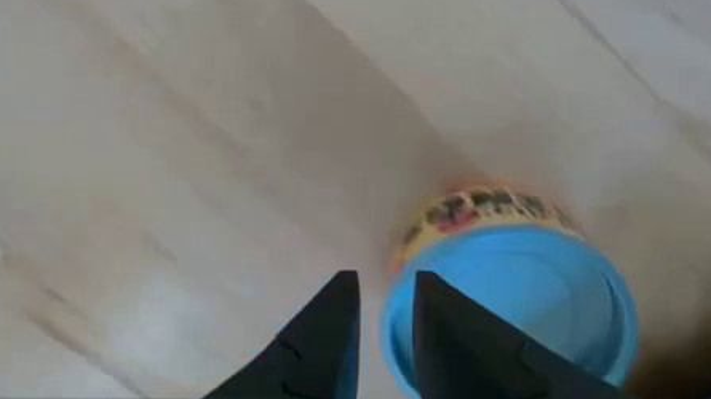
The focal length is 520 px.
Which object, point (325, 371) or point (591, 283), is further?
point (591, 283)

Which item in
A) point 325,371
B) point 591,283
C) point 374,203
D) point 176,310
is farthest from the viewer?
point 176,310

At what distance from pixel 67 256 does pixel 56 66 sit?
70mm

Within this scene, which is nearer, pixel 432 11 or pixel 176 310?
pixel 432 11

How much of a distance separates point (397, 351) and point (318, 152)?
64mm

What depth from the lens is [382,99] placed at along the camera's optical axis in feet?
0.50

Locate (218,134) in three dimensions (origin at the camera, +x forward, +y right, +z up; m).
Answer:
(0.164, -0.044, 0.021)

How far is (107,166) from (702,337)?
0.20 m

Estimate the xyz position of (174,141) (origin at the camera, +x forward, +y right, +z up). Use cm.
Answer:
(16.6, -5.9, 1.9)

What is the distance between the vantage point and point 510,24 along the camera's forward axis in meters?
0.14

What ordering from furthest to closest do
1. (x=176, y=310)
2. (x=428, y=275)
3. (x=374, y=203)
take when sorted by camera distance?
(x=176, y=310), (x=374, y=203), (x=428, y=275)

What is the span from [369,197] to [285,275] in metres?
0.04

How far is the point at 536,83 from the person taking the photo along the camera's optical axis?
14.6 centimetres

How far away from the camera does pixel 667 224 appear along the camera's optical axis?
0.507 ft

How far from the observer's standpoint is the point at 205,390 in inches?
7.91

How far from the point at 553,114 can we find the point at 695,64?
0.04 m

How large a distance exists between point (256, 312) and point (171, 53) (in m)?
0.09

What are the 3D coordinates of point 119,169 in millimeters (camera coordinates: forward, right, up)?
(173, -81, 10)

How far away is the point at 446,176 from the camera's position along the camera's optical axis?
6.24 inches

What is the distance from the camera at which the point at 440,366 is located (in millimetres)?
93

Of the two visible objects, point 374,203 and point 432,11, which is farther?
point 374,203

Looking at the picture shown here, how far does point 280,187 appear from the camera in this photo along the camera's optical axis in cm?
16.7

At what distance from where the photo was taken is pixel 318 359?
64mm
